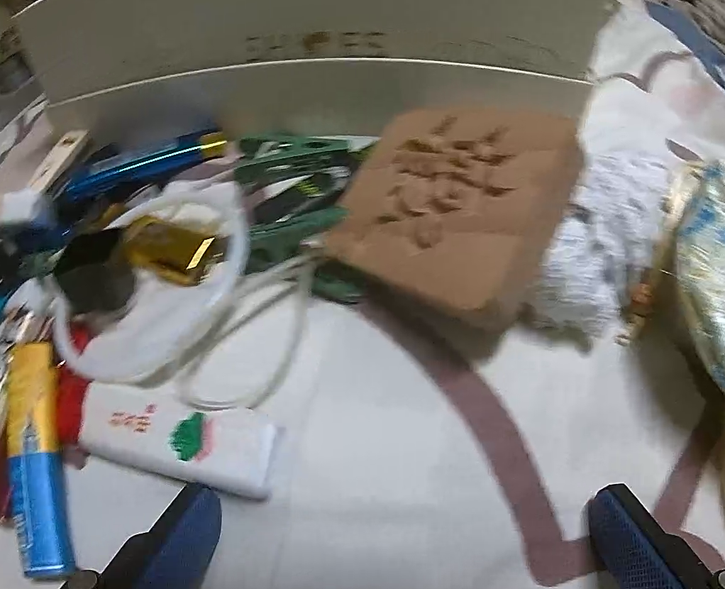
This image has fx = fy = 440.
From the viewpoint of this photo, the spot at (574,568) is 8 cm away.
The camera's distance to the spot at (716,506) comes out to 8 cm.
From where the picture was taken, the carved wooden tile at (462,214) is about 12 cm away.
From where the picture was taken, the spot at (319,562) is about 9 cm away.
In this image, the depth of the spot at (179,282) is roughly 15 cm.
From where the picture was taken, the spot at (89,581) is about 6 cm away.
In this image, the depth of the spot at (288,563) is roughly 9 cm.
In this image, the depth of the spot at (264,157) is roughly 18 cm.
